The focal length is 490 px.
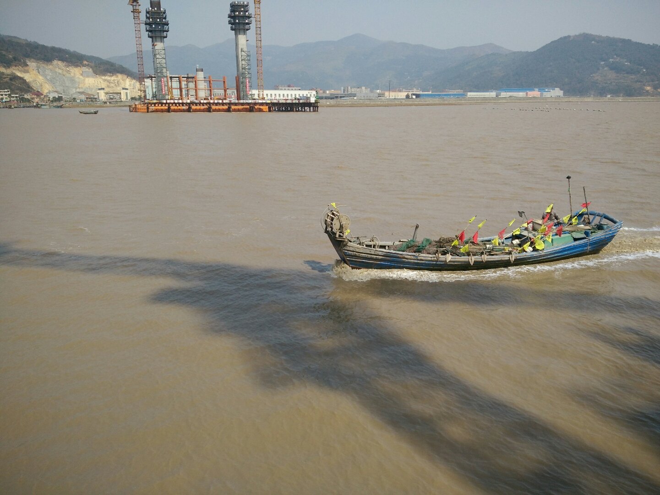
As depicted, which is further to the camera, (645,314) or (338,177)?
(338,177)

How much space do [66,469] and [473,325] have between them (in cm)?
841

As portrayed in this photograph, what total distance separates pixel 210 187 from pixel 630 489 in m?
23.1

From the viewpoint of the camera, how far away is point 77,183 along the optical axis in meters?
27.1

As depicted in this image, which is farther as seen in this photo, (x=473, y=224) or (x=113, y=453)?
(x=473, y=224)

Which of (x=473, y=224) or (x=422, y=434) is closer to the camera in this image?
(x=422, y=434)

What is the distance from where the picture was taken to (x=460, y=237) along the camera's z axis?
13.8 m

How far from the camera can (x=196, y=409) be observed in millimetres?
8383

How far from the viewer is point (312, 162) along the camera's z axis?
34.0 m

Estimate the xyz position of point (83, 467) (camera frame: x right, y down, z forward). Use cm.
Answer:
(-363, 324, 714)

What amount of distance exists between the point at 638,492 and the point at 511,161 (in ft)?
94.1

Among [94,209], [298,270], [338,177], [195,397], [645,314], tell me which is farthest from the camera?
[338,177]

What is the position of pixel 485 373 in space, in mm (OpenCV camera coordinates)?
(2980, 2419, 9289)

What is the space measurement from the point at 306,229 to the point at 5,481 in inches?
507

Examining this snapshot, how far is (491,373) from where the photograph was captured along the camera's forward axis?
930 cm

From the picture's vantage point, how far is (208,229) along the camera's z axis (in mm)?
18594

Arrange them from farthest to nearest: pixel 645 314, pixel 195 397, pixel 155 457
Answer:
pixel 645 314
pixel 195 397
pixel 155 457

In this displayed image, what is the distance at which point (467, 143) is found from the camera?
43.4 meters

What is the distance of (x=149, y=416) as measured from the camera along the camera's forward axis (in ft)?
26.9

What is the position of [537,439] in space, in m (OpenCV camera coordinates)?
(3.24, 3.00, 7.58)

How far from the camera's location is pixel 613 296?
42.2ft

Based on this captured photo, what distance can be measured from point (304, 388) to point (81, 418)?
378 centimetres

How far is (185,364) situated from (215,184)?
18443 millimetres
